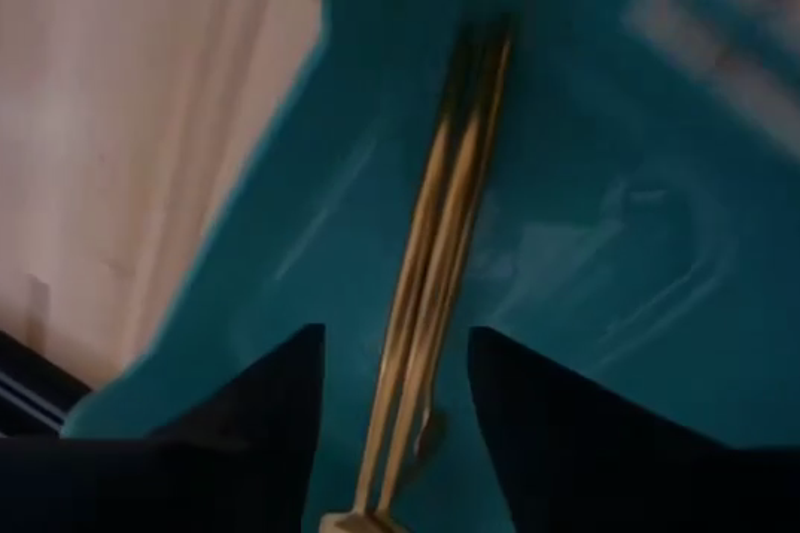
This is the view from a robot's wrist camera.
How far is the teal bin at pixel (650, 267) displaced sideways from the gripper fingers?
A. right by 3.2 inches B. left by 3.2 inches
A
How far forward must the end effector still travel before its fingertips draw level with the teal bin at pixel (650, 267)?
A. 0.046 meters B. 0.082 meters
A
